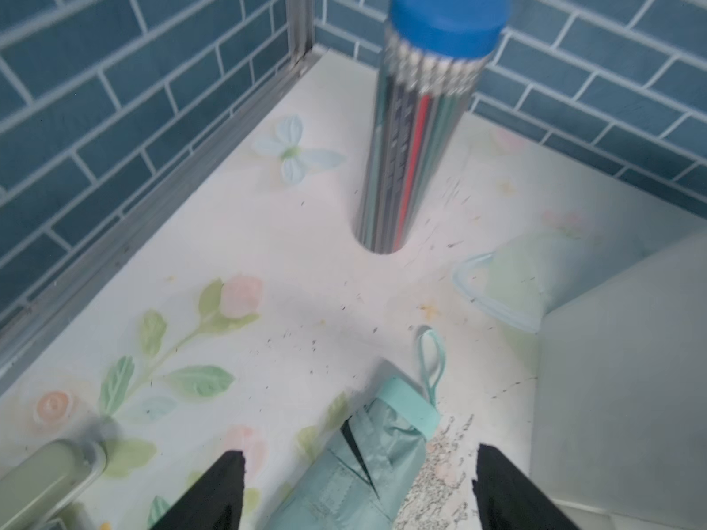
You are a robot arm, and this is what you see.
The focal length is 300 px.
Prompt: What's the lateral misalignment of the pencil tube at pixel (407, 150) relative to the jaws? Measure in centimeters.
Response: 4 centimetres to the right

Prompt: What planar move lines the claw up with the pale green case at pixel (36, 482), no forward motion? Measure in centimeters.
Response: 21 centimetres to the left, then 11 centimetres down

Prompt: What vertical jog, in the gripper's frame, puts the fingertips in line with the pencil tube at pixel (407, 150)? Measure in centimeters.
Response: 7 centimetres up

Prompt: how far do I still have to push forward to be even with the pencil tube at pixel (407, 150)
Measure in centimeters.
Response: about 17 centimetres

